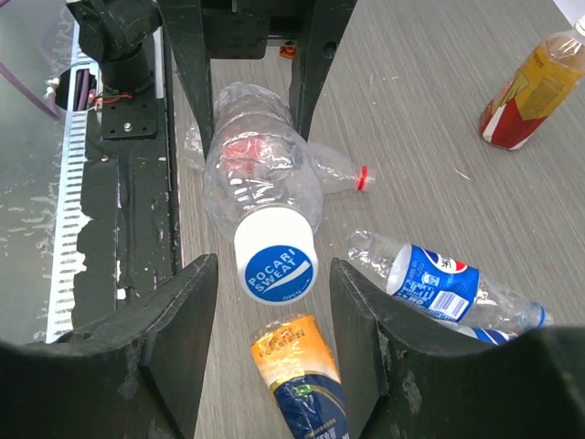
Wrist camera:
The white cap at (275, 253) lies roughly 1.5 centimetres from the fingertips.
